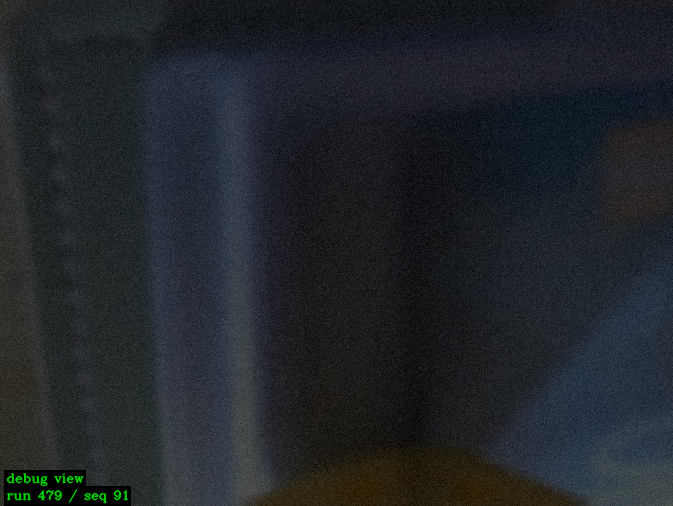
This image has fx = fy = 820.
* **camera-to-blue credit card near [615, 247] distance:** 3.6 inches
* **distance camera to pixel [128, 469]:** 3.6 inches
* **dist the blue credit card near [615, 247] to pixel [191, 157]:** 1.9 inches
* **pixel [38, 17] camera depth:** 2.8 inches
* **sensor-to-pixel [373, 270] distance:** 3.3 inches
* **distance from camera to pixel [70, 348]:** 3.3 inches
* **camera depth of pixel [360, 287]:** 3.3 inches
